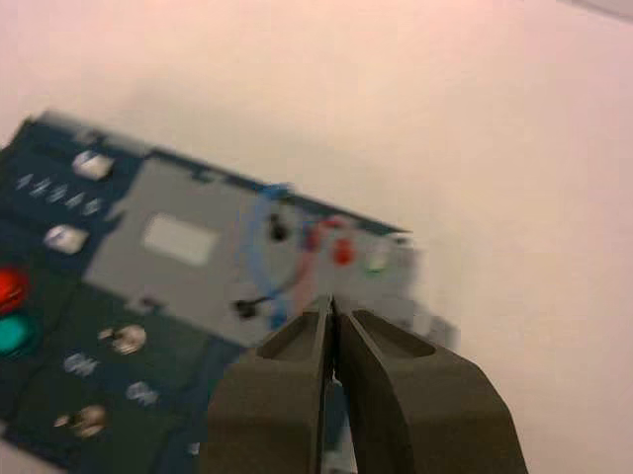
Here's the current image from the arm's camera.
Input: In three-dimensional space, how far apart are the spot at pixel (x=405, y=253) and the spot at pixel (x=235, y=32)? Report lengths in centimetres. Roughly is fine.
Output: 32 cm
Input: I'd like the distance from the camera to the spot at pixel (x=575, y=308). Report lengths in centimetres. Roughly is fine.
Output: 35 cm
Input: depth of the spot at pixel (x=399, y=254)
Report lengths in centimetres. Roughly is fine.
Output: 28 cm
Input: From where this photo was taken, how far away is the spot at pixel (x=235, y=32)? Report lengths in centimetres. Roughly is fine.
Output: 45 cm
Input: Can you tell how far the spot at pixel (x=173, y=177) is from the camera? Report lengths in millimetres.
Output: 308 mm
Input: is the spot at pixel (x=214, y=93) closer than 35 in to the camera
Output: yes
